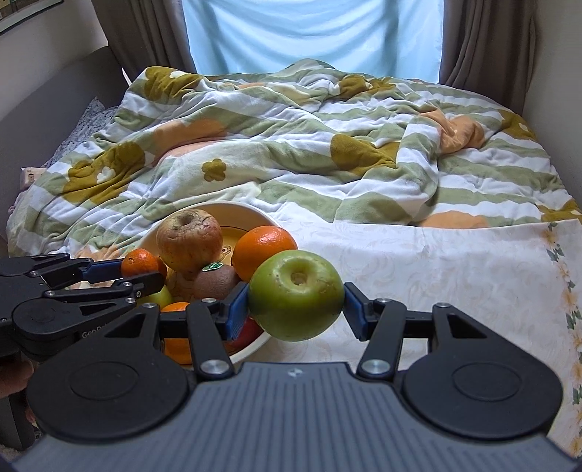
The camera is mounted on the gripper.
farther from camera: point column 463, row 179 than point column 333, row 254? Yes.
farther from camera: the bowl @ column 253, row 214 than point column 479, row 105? No.
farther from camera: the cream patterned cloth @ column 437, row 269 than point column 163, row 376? Yes.
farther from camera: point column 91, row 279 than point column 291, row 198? No.
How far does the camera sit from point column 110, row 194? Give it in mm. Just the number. 705
